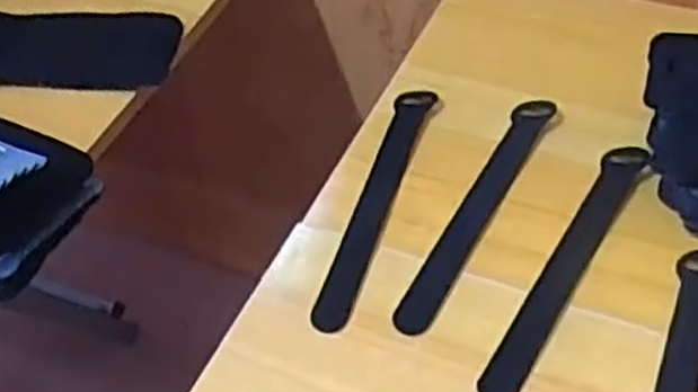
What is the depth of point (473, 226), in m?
0.511
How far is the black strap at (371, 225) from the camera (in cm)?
52.3
